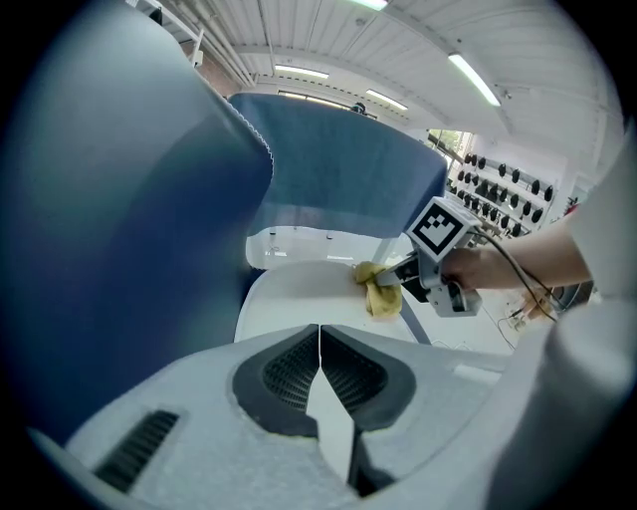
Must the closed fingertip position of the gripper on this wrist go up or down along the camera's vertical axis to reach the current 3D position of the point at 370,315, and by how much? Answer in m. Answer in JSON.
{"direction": "down", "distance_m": 0.066}

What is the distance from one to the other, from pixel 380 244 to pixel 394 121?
20.786ft

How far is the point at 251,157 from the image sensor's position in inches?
7.66

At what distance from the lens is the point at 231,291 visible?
0.679ft

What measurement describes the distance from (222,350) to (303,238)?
1238 millimetres

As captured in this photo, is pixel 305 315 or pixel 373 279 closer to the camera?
pixel 305 315

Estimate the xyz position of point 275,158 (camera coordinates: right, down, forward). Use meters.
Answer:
(-0.099, -0.211, 0.299)

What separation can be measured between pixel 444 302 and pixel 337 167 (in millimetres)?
347

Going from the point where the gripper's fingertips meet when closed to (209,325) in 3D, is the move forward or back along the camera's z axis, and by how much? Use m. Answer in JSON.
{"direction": "forward", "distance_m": 0.030}

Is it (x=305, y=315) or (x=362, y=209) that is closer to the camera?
(x=305, y=315)

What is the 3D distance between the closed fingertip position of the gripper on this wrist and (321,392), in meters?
0.136

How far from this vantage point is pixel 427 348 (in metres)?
0.061

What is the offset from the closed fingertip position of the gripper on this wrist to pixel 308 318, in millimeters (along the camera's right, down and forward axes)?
(-27, 56, 129)

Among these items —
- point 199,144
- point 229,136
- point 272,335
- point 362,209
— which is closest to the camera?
point 272,335

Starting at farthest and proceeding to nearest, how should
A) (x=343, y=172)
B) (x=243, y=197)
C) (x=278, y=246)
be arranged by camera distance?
(x=278, y=246), (x=343, y=172), (x=243, y=197)

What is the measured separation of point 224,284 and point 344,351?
0.184 meters

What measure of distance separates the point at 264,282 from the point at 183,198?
206mm

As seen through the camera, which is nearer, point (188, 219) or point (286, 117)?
point (188, 219)

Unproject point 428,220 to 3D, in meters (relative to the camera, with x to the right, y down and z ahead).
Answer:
(0.149, -0.044, 0.177)

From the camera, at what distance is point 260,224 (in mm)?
384

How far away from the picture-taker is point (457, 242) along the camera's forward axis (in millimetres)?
146

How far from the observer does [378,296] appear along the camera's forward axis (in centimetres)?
28.4

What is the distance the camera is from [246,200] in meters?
0.220

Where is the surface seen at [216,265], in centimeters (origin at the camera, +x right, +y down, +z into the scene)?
(-13.1, 1.6, 17.0)

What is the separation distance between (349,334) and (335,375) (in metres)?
0.033

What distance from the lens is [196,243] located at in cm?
13.2

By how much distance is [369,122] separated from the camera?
0.869ft
